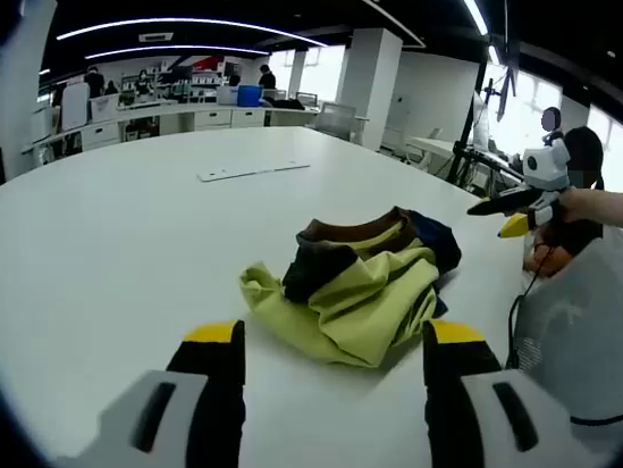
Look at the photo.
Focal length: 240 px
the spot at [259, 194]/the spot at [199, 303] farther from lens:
spot at [259, 194]
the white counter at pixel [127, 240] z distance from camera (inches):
10.5
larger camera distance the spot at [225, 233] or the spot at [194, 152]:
spot at [194, 152]
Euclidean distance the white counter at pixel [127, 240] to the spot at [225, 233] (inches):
6.0
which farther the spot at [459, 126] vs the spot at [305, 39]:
spot at [305, 39]
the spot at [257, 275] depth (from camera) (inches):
8.2
